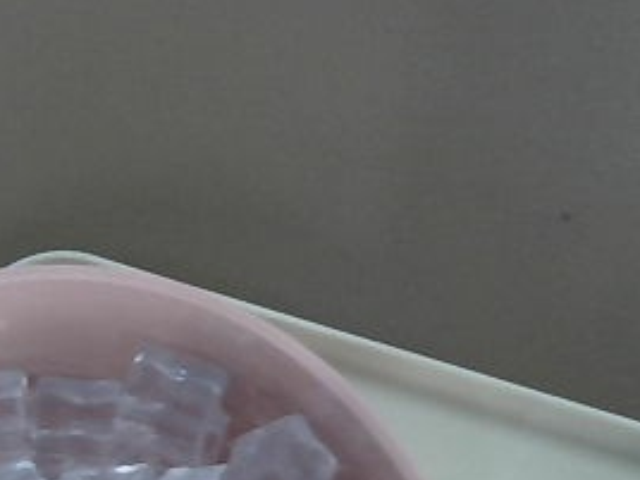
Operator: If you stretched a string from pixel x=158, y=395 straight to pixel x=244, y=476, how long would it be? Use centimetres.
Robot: 3.2 centimetres.
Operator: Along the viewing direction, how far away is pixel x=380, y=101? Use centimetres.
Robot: 36.0 centimetres.
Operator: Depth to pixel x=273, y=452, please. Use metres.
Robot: 0.273 metres.
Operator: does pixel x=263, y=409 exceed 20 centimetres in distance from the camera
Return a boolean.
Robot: True
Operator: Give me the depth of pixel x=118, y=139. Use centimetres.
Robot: 37.2 centimetres.
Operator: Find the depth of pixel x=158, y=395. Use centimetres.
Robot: 28.4 centimetres.
